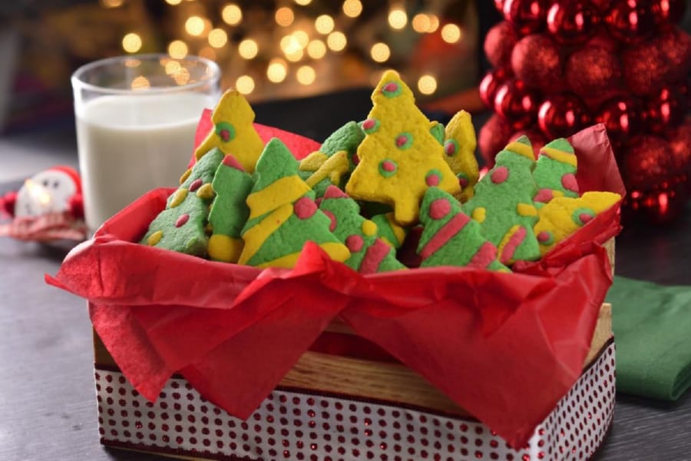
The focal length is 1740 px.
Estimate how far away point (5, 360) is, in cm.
100.4
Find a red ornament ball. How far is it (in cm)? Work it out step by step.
Position in the image: (537, 61)
Edge pixels: (524, 37), (551, 88)
Apparent span = sqrt((551 - 524)^2 + (88 - 37)^2) = 58 px
Actual span ≈ 3.7 cm
Depth = focal length * actual span / apparent span = 1740 * 3.7 / 58 = 111.0 cm
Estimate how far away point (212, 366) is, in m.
0.83
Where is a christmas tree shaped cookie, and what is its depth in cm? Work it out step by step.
Position in the image: (398, 154)
Edge pixels: (388, 71), (405, 223)
Apparent span = sqrt((405 - 388)^2 + (223 - 71)^2) = 153 px
Actual span ≈ 7.5 cm
Depth = focal length * actual span / apparent span = 1740 * 7.5 / 153 = 85.3 cm
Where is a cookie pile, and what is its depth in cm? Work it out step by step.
Position in the image: (375, 194)
Edge pixels: (175, 194), (616, 197)
Apparent span = sqrt((616 - 175)^2 + (197 - 194)^2) = 441 px
Actual span ≈ 21.5 cm
Depth = focal length * actual span / apparent span = 1740 * 21.5 / 441 = 84.8 cm
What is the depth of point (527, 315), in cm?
77.7
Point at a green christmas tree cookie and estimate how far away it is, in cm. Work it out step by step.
Position in the image: (284, 215)
Edge pixels: (269, 141), (293, 266)
Apparent span = sqrt((293 - 269)^2 + (266 - 141)^2) = 127 px
Actual span ≈ 6.0 cm
Depth = focal length * actual span / apparent span = 1740 * 6.0 / 127 = 82.2 cm
